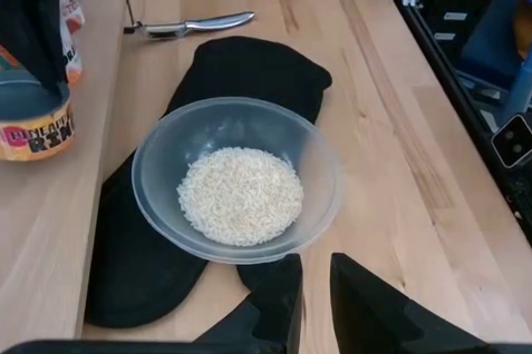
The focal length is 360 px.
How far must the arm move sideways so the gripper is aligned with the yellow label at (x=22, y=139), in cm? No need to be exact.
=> left: 18 centimeters
